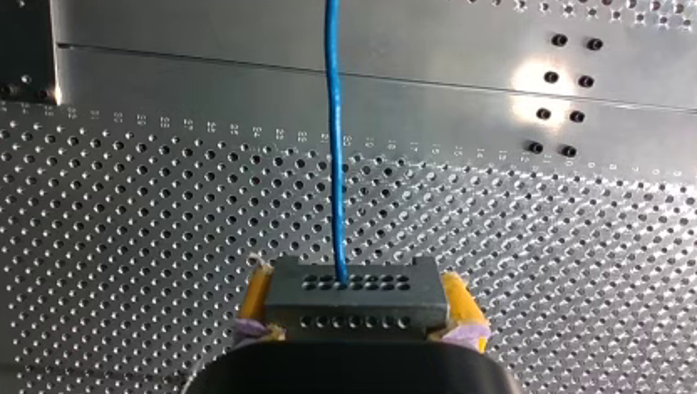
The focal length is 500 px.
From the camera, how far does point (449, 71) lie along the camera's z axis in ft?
1.414

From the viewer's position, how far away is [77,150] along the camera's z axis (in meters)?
0.450

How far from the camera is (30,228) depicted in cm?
47.1

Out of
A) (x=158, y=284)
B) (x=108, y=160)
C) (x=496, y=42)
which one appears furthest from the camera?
(x=158, y=284)

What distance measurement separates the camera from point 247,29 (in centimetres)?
42.2

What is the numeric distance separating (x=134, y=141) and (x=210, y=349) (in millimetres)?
219

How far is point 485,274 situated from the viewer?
1.591ft

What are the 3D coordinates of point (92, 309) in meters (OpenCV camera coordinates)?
(-0.250, 0.110, 0.495)

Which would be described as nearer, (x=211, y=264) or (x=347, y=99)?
(x=347, y=99)

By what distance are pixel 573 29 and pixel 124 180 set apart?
408mm

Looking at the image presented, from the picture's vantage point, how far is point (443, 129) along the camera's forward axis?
445 millimetres

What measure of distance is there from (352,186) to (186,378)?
26.6cm

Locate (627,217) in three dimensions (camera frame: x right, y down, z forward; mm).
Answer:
(259, 19, 469)

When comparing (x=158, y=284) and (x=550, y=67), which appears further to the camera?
(x=158, y=284)

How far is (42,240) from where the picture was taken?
47.4 centimetres

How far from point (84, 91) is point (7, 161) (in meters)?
0.100

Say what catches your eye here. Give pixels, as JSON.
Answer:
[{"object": "dark connector", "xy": [354, 309]}, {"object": "cable", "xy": [335, 148]}]

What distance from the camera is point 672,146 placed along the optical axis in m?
0.449
